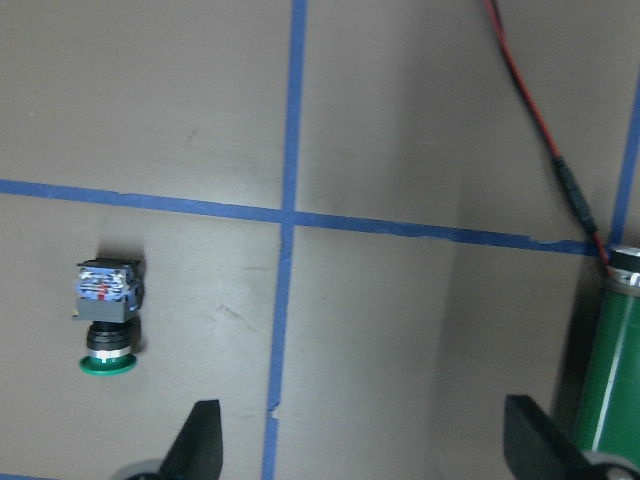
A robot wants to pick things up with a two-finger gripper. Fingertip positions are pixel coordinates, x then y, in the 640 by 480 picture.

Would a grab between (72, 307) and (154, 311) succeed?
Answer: Yes

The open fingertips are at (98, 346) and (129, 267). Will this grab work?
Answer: No

